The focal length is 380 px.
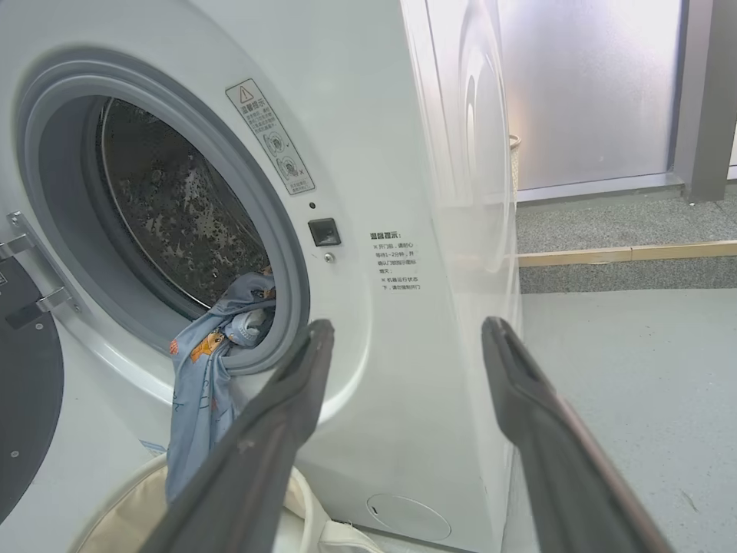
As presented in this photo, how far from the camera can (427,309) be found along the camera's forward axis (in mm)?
265

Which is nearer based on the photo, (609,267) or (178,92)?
(178,92)

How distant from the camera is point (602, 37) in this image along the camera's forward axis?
2.683ft

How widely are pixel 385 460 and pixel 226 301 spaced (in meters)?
0.26

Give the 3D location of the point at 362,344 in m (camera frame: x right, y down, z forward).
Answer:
(-0.005, 0.057, 0.322)

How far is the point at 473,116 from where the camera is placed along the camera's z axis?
320 mm

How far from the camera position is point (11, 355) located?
1.430 feet

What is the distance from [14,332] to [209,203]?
32.1 cm

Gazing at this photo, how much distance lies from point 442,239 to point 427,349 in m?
0.09

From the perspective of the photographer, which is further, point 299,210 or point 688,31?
point 688,31

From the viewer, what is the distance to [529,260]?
83.0 centimetres

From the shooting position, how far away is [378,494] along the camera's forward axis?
0.44m

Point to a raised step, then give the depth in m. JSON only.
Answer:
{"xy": [685, 249], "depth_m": 0.700}

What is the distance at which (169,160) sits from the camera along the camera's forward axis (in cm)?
59.5

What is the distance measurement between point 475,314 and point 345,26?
223 millimetres

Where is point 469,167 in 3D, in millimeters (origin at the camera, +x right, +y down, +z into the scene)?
(81, -89, 299)

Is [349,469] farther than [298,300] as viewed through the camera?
Yes

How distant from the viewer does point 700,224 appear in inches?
29.18
